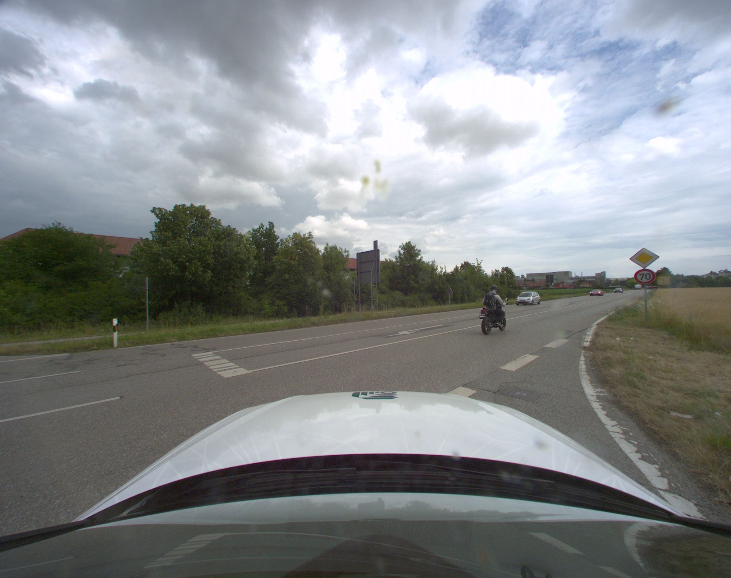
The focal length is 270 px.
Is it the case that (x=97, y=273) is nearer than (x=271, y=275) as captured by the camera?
Yes

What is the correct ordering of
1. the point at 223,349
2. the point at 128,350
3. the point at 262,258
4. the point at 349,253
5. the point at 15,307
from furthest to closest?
the point at 349,253 > the point at 262,258 > the point at 15,307 > the point at 128,350 > the point at 223,349

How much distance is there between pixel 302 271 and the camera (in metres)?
23.7

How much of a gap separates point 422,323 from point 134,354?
1182cm

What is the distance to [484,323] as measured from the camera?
385 inches

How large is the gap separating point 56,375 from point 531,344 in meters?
11.3

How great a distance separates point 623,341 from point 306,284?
1998 centimetres

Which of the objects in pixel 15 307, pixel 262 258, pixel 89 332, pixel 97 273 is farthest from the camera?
pixel 262 258

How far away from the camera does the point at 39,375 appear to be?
6.13m

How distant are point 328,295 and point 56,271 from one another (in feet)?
60.5

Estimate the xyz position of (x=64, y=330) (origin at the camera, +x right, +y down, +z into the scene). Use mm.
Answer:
(-15695, 2170, 14022)

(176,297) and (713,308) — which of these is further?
(176,297)

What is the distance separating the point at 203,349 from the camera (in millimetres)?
8662

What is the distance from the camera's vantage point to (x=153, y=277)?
17159 millimetres

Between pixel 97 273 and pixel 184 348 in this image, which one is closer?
pixel 184 348

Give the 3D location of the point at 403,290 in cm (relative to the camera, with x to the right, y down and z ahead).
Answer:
(436, 40, 3584)

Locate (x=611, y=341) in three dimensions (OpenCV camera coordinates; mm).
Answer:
(6504, 1451, 7382)

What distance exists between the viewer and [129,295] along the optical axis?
19.0 meters

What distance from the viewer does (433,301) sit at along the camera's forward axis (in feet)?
116

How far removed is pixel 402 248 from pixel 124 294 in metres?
27.9

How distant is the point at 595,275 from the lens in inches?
462

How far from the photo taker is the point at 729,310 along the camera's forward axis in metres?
9.74

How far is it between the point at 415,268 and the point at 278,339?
26.2 m
